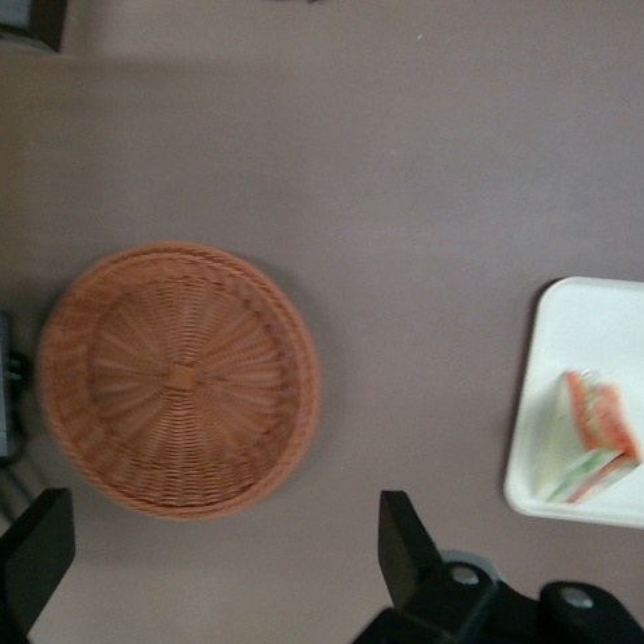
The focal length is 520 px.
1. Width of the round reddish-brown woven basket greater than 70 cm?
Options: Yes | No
No
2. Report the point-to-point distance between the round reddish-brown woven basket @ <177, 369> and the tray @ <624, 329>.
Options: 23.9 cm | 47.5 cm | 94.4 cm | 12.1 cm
47.5 cm
